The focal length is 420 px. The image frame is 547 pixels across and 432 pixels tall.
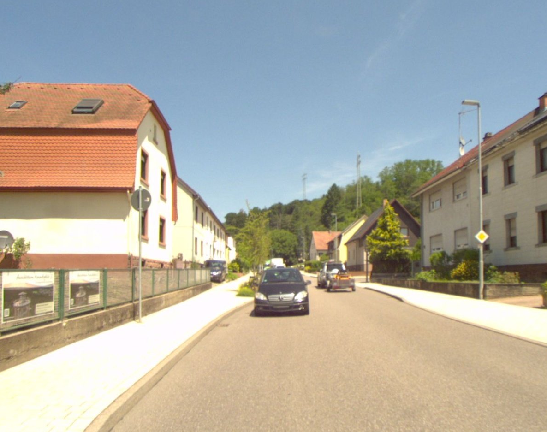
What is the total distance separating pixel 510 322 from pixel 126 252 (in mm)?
14912

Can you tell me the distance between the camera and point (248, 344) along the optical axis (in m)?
8.92

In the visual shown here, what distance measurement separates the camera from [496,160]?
22670 mm

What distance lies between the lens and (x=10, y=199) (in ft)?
61.3

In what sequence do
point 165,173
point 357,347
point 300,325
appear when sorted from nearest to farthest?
point 357,347, point 300,325, point 165,173

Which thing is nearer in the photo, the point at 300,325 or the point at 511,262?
the point at 300,325

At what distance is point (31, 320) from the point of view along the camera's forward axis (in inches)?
242

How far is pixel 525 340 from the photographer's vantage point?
8672 millimetres

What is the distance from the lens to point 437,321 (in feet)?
39.2

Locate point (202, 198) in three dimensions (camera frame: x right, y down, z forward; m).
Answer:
(-6.41, -1.32, 37.42)

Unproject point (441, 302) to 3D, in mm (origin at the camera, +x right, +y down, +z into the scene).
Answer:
(6851, 3613, 17069)

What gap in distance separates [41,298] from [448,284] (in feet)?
60.7

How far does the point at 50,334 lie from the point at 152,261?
52.5 ft

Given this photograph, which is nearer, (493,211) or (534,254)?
(534,254)

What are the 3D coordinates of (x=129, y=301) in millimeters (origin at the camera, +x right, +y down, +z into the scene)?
(-3819, 2276, 10788)

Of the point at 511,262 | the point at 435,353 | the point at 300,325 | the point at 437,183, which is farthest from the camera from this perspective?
the point at 437,183

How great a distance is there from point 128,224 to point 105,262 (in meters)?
1.97

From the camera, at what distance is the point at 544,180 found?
734 inches

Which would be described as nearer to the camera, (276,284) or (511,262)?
(276,284)

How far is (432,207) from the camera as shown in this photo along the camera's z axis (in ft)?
103

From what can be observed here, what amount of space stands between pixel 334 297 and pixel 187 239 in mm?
16664

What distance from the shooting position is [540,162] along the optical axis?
19224 millimetres

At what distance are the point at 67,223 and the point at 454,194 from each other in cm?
2263
